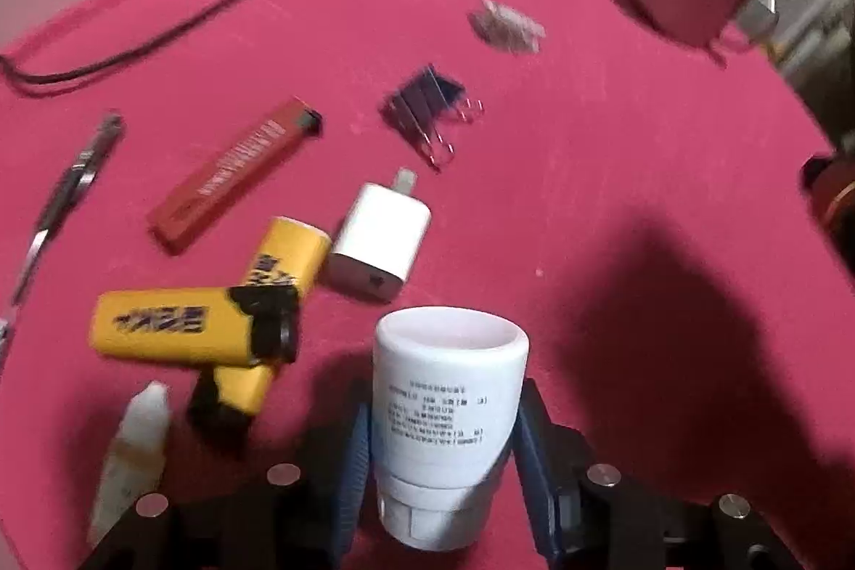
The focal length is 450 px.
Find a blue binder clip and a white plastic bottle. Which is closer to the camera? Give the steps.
Blue binder clip: at (428, 108), depth ≈ 17.5 cm
White plastic bottle: at (446, 391), depth ≈ 8.9 cm
Compare the depths: 8.9 < 17.5
Closer: white plastic bottle
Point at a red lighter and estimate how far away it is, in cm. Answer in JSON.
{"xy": [236, 163], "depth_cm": 15.3}
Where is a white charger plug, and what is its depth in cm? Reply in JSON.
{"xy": [381, 242], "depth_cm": 14.2}
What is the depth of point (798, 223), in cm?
25.4
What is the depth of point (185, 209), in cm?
14.3
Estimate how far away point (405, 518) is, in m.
0.102
